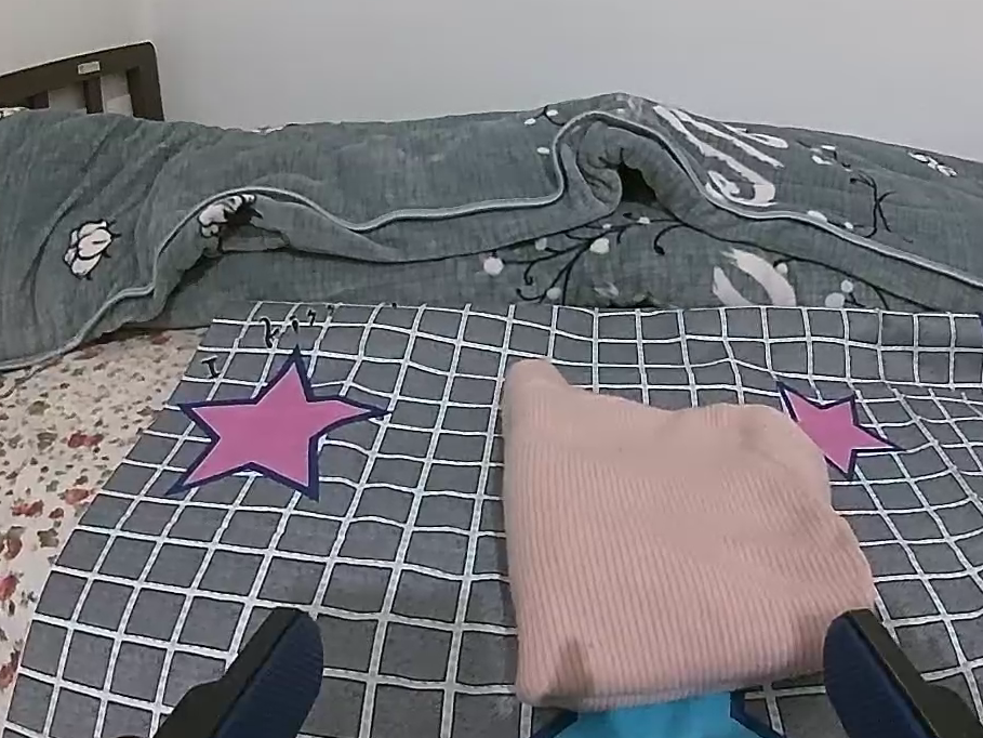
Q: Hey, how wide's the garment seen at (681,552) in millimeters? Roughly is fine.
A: 186
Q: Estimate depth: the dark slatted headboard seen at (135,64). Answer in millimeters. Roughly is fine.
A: 874
